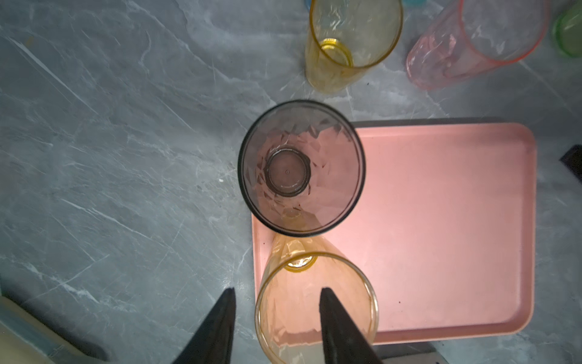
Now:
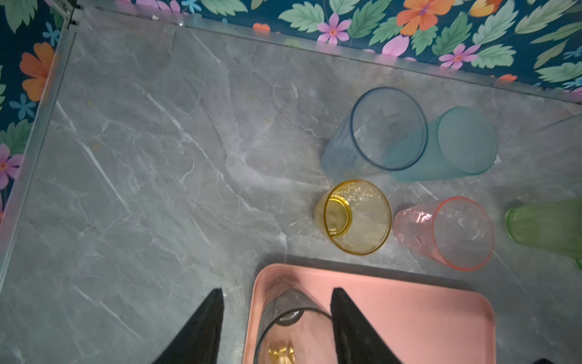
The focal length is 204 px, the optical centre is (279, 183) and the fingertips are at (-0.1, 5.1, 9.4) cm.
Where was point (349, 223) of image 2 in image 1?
[351, 70]
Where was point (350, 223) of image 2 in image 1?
[352, 70]
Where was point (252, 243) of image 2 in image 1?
[239, 119]
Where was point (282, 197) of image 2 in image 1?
[264, 57]
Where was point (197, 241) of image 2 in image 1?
[177, 129]
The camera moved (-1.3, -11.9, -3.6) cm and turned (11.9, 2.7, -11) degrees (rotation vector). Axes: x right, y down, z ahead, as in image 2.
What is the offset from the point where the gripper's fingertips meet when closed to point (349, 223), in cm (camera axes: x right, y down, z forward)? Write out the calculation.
In image 1: (351, 70)
Lens distortion: small, but non-square pixels can throw off triangulation
Depth by eye ≈ 32.4 cm
Right of the camera ≈ 11.1 cm
Down from the camera ≈ 5.8 cm
From the fingertips = (right, down, depth) - fingertips = (11.1, 5.8, 32.4) - (-0.1, 5.1, 9.4) = (11.2, 0.7, 23.0) cm
Between the fingers? no
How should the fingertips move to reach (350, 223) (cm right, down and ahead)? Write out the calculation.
In image 1: (352, 70)
Lens distortion: small, but non-square pixels can throw off triangulation
Depth by eye ≈ 32.4 cm
Right of the camera ≈ 11.3 cm
Down from the camera ≈ 5.9 cm
From the fingertips = (right, down, depth) - fingertips = (11.3, 5.9, 32.4) - (-0.1, 5.1, 9.4) = (11.4, 0.8, 23.0) cm
Between the fingers? no
